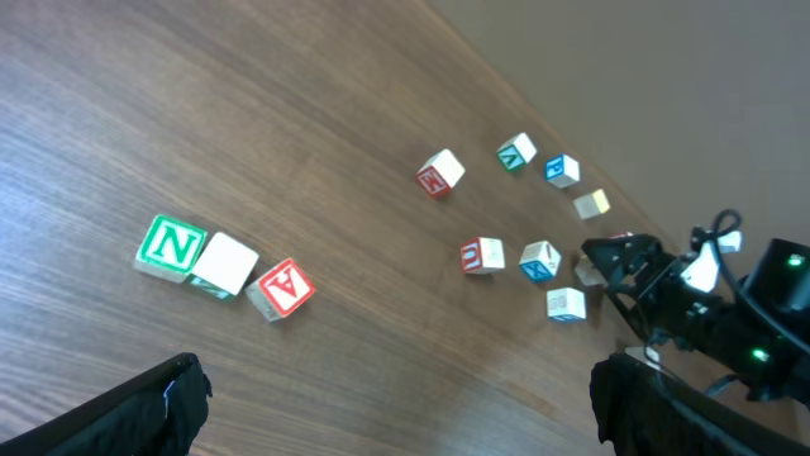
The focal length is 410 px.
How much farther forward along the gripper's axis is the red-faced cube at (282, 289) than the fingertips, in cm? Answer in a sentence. The fingertips would draw level with the red-faced cube at (282, 289) after a forward move of 15.4 centimeters.
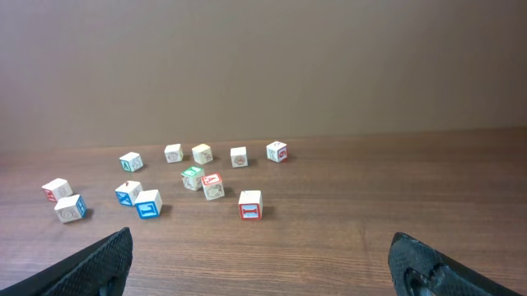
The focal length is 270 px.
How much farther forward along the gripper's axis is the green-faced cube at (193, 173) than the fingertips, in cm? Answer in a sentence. The fingertips would draw level with the green-faced cube at (193, 173) after a forward move of 32.8 centimeters.
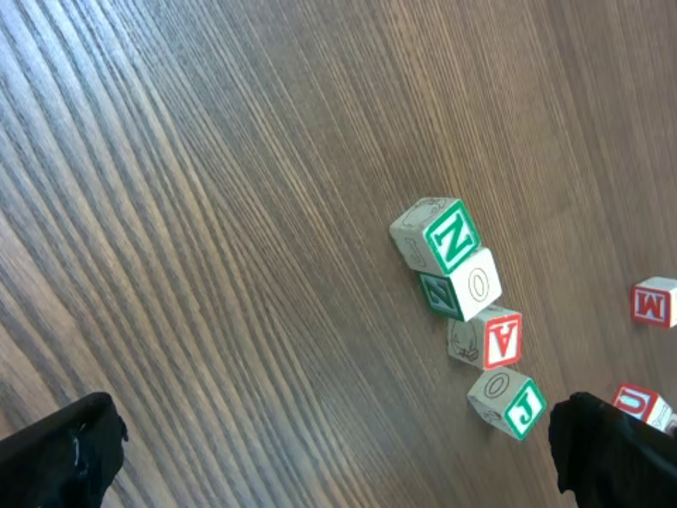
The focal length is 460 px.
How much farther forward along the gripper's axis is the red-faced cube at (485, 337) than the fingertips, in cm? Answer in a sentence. The fingertips would draw level with the red-faced cube at (485, 337) after a forward move of 13.5 centimeters.
